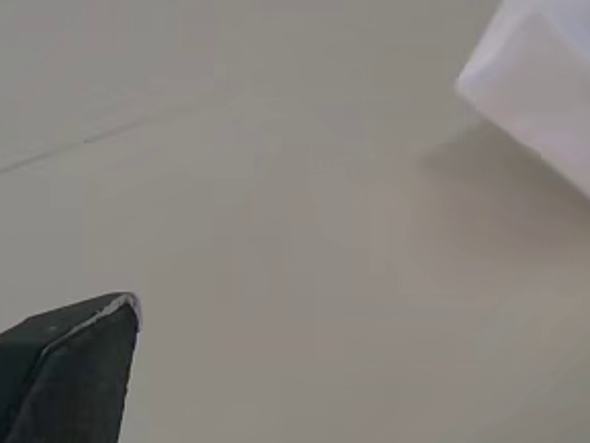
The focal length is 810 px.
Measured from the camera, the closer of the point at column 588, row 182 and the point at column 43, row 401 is the point at column 43, row 401.
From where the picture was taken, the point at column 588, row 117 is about 9 in away.
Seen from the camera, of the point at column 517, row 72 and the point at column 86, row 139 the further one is the point at column 86, row 139.
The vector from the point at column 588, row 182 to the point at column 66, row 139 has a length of 7 in.
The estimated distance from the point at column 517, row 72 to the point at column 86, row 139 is 6 in.
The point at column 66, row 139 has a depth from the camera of 12 in.
